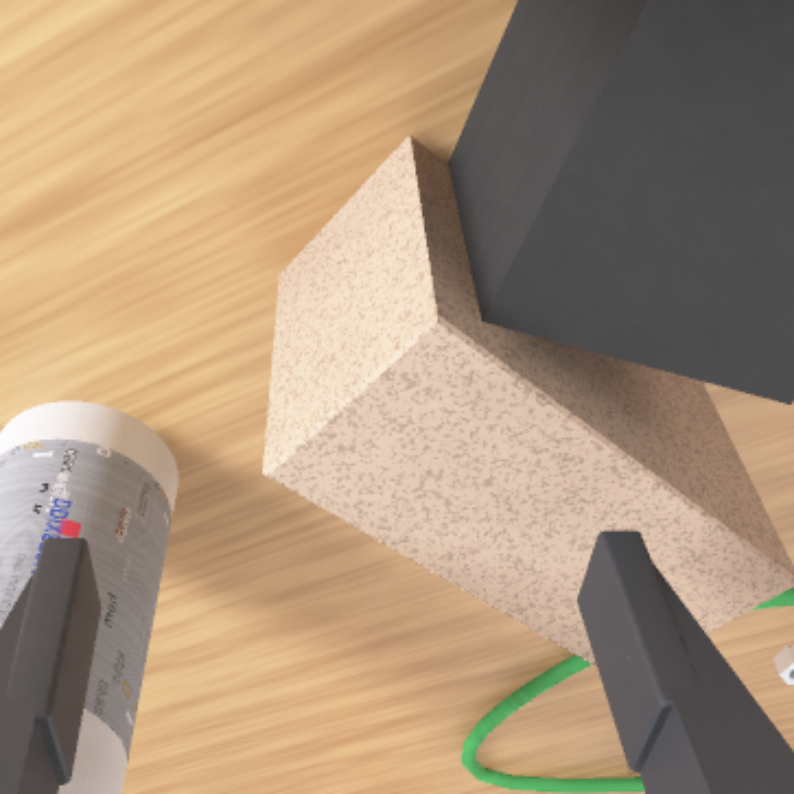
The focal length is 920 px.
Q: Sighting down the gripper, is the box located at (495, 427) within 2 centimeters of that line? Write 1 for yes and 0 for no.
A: 0
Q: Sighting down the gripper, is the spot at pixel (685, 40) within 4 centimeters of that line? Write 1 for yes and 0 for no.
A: 0
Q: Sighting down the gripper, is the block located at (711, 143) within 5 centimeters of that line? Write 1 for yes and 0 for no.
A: 0
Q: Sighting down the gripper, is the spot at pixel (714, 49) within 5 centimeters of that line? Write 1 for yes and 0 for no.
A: 0
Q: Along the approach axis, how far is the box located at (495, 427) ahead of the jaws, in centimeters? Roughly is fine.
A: ~2 centimeters
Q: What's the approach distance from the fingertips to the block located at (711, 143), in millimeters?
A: ~25 millimeters
